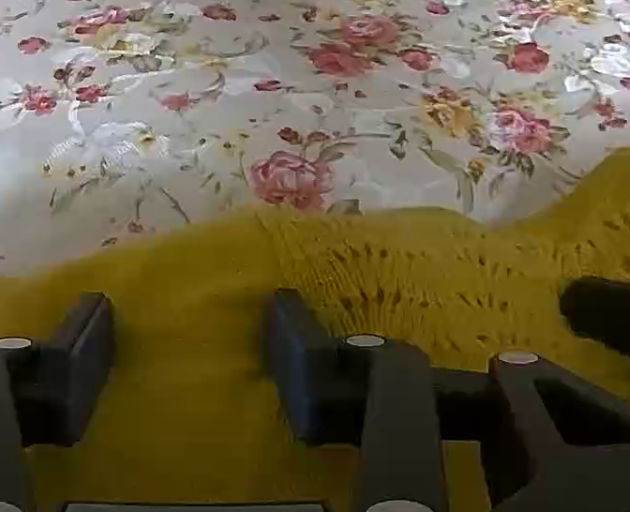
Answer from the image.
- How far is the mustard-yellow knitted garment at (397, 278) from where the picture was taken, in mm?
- Approximately 165 millimeters.
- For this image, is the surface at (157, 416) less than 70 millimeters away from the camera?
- Nope.
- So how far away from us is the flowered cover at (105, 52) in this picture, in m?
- Approximately 0.245 meters.
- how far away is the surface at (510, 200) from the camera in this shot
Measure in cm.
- Approximately 22.2 centimeters.
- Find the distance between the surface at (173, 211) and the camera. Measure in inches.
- Approximately 7.7 inches.
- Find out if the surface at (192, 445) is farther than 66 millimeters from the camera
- Yep.
